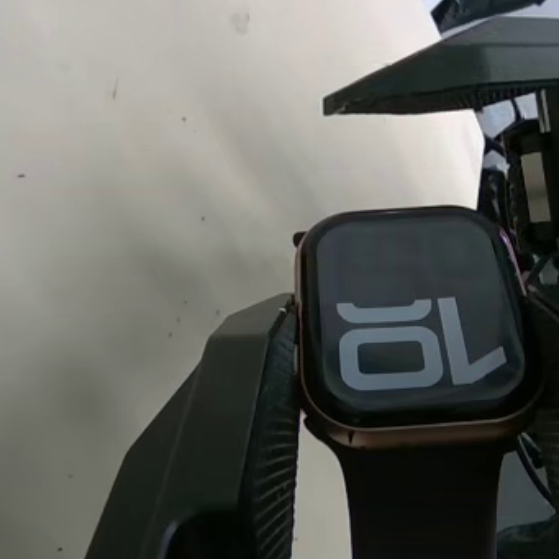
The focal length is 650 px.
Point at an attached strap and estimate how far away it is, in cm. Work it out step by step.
Location: (423, 546)
Edges: (351, 544), (495, 544)
Size in the image = 495 - 351 = 144 px
True size ≈ 2.0 cm
Distance from the camera = focal length * true size / size in the image = 650 * 2.0 / 144 = 9.0 cm
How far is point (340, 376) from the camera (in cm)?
8.7
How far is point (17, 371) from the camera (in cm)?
12.8
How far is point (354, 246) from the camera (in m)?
0.103
